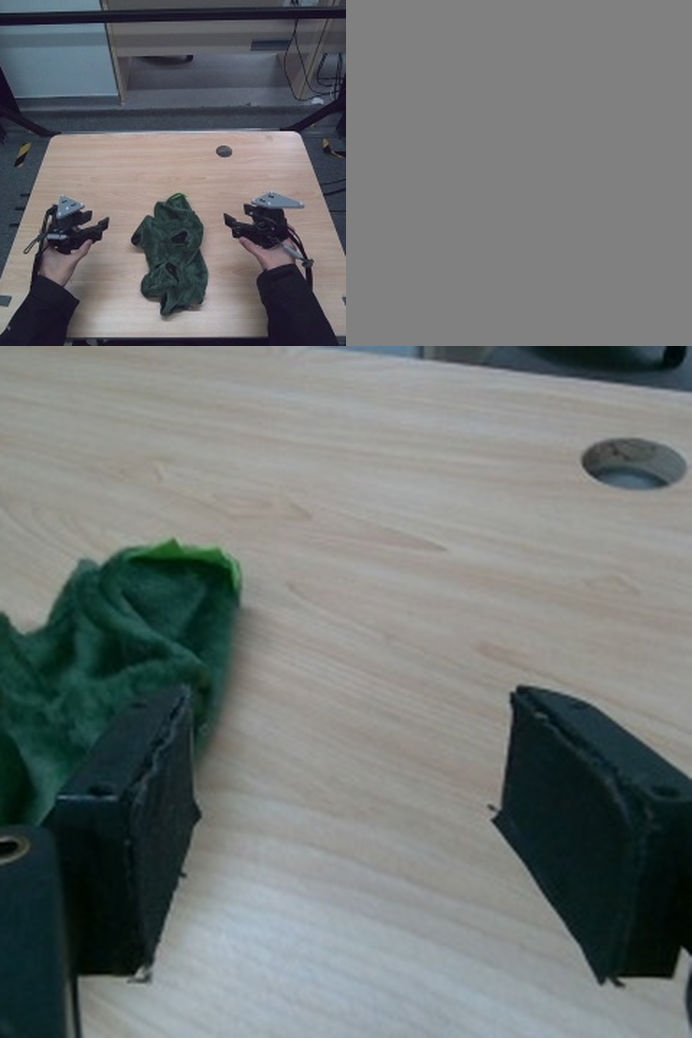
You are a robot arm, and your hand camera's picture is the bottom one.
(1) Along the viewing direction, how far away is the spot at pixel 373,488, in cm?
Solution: 33.3cm
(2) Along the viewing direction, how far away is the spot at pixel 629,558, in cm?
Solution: 28.6cm
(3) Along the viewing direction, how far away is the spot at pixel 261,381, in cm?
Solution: 42.6cm
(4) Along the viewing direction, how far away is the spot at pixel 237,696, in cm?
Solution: 24.5cm
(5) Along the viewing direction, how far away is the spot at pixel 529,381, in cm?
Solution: 39.9cm
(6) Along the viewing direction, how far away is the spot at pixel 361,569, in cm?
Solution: 29.1cm
